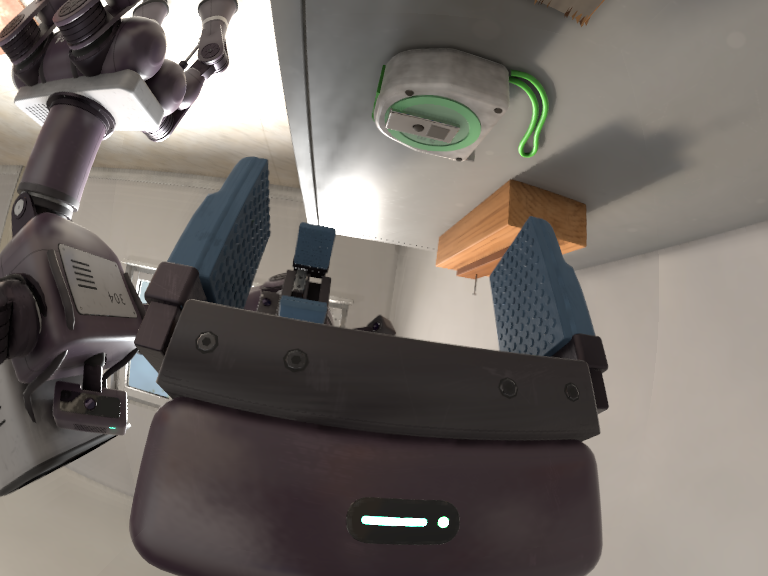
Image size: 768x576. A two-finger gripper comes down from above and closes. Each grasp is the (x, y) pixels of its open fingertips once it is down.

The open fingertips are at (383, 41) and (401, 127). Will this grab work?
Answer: Yes

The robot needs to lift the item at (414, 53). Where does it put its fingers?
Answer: [[368, 100], [513, 101]]

